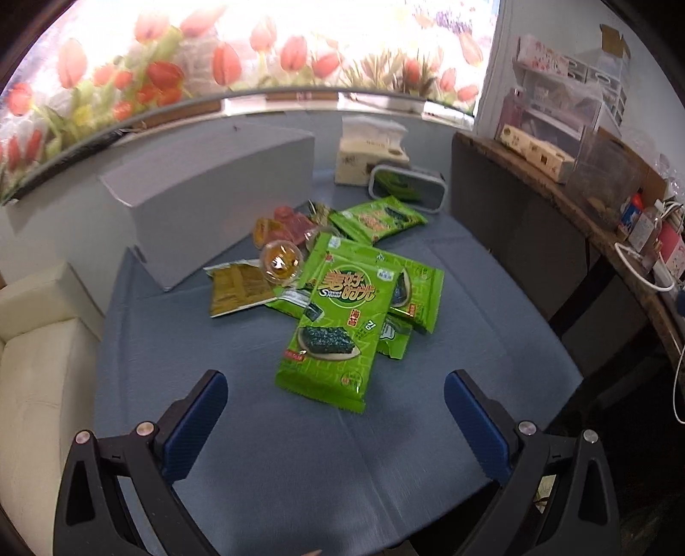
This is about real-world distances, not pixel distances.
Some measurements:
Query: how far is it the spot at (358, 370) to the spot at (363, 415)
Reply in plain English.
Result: That's roughly 4.2 cm.
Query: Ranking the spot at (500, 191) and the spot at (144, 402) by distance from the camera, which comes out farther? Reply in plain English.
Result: It's the spot at (500, 191).
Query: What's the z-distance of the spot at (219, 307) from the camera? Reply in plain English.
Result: It's 25.2 cm away.
